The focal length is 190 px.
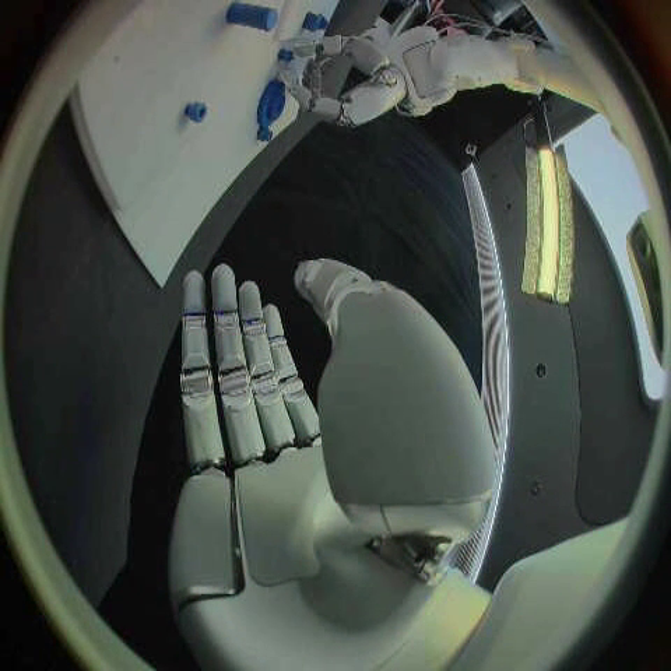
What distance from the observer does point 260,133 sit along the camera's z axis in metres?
0.21
